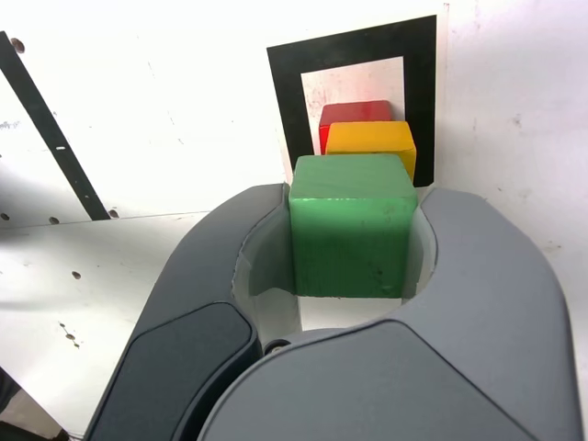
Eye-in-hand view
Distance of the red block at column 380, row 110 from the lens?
~21.3 centimetres
